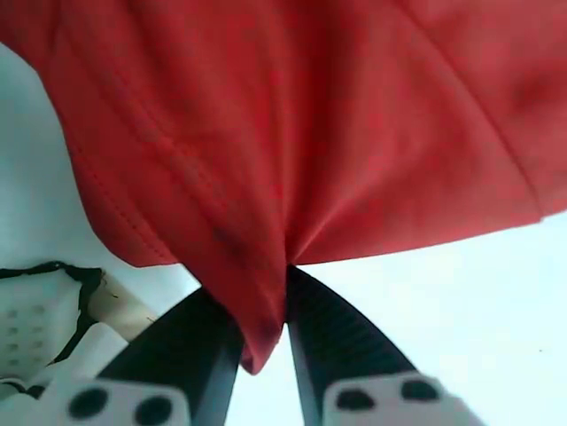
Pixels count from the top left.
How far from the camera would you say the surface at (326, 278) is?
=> It's about 0.139 m away.
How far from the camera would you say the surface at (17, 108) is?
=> It's about 0.123 m away.
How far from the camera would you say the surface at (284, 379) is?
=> It's about 0.166 m away.
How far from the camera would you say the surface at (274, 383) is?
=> It's about 0.167 m away.
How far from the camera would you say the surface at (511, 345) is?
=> It's about 0.149 m away.
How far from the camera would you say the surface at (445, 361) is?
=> It's about 0.154 m away.
